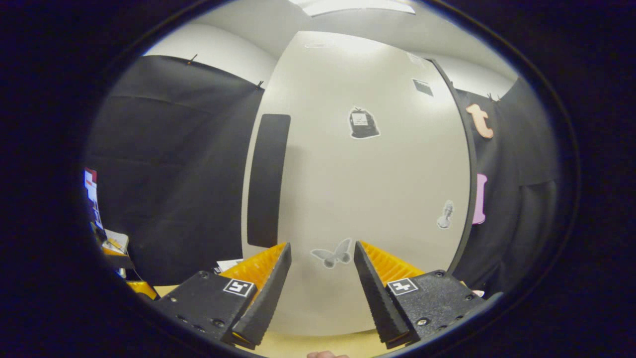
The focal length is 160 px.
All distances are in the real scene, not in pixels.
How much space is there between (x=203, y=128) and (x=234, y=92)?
312 millimetres

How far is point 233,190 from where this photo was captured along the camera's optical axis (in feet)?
2.126

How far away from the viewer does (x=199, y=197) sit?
1.667ft

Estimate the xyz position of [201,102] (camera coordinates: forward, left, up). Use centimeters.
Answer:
(54.8, 60.7, 46.8)

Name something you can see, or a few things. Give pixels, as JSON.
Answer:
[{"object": "door", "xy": [367, 189]}, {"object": "handle", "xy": [266, 181]}]

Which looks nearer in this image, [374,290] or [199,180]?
[374,290]

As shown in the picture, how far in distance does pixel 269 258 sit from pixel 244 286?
54 millimetres

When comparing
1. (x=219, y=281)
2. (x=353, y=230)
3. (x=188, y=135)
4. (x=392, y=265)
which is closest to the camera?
(x=219, y=281)

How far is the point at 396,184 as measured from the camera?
0.216 metres

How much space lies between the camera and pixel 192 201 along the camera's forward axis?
0.479 meters

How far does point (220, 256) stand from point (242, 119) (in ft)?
2.515

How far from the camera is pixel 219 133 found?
58.8 cm

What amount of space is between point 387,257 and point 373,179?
134 mm

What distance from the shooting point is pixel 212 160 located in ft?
1.849

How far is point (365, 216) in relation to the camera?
209mm

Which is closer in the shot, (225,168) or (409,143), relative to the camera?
(409,143)

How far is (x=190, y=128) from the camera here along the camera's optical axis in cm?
51.5

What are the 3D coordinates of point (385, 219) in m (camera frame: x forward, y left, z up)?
(0.209, -0.095, -0.060)
